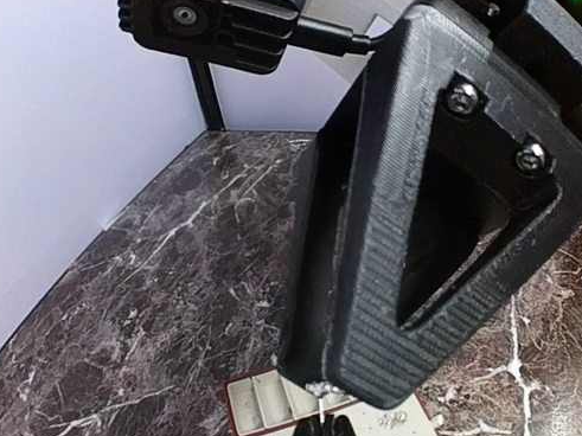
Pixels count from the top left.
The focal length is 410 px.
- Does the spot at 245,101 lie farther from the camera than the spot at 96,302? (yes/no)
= yes
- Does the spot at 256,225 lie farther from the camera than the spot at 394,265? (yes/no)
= yes
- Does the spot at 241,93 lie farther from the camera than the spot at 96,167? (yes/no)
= yes
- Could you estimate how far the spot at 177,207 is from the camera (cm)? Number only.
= 62.2
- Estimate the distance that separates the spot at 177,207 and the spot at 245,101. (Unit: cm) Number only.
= 33.9
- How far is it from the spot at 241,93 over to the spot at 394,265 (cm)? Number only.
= 83.3
